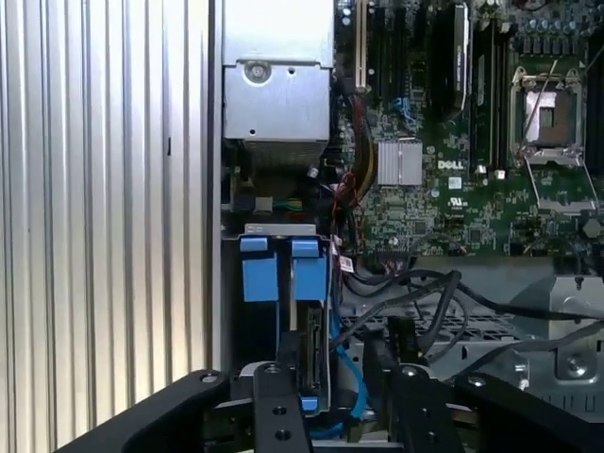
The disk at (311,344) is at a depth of 23.9 cm.
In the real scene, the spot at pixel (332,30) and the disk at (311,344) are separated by 19.3 cm, point to point.
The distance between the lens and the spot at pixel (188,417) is 9.5 cm.
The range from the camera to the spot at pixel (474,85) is 36.5 cm.
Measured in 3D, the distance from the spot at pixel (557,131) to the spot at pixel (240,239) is 35.3 cm.
